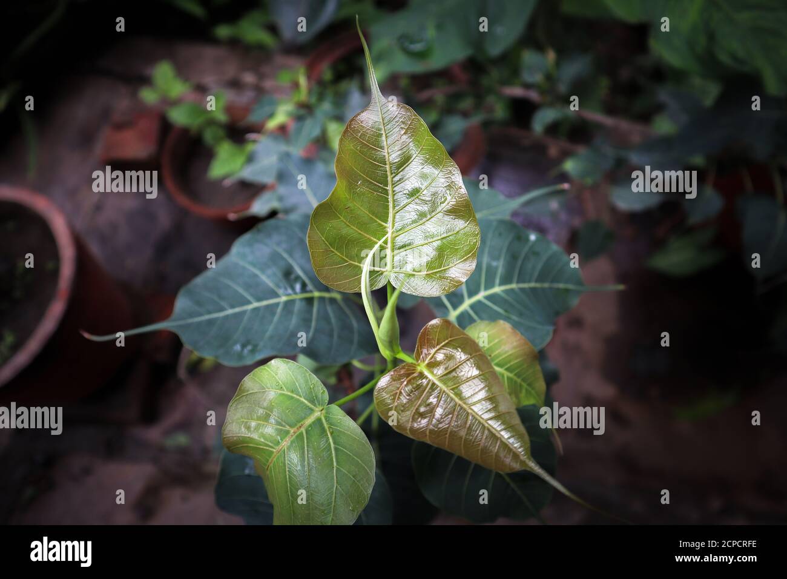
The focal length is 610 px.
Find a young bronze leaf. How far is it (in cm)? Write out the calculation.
Location: (393, 207)
Edge pixels: (362, 39), (405, 292)
Span in the image = √((405 − 362)² + (292 − 39)²) = 257 px
Real span ≈ 14.7 cm
Distance = focal length × real span ÷ span in the image = 610 × 14.7 ÷ 257 = 34.9 cm
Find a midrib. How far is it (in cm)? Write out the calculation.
Location: (390, 186)
Edge pixels: (378, 92), (388, 275)
Span in the image = √((388 − 378)² + (275 − 92)²) = 183 px
Real span ≈ 11.1 cm
Distance = focal length × real span ÷ span in the image = 610 × 11.1 ÷ 183 = 37.0 cm
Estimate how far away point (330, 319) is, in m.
0.47
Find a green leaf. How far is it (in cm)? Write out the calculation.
Location: (266, 305)
Edge pixels: (94, 338), (362, 314)
Span in the image = √((362 − 94)² + (338 − 314)²) = 269 px
Real span ≈ 20.0 cm
Distance = focal length × real span ÷ span in the image = 610 × 20.0 ÷ 269 = 45.4 cm
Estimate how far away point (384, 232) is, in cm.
36.7
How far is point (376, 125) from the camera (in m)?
0.33
